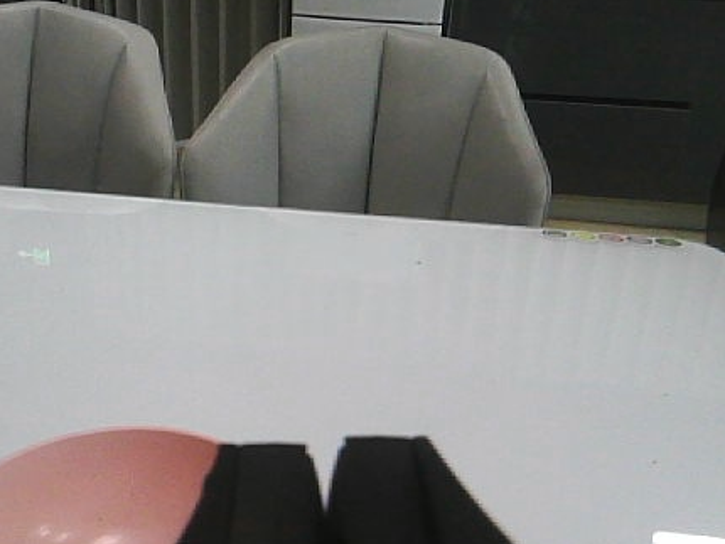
How far is the bowl from where the picture was taken? Answer: 35.0 cm.
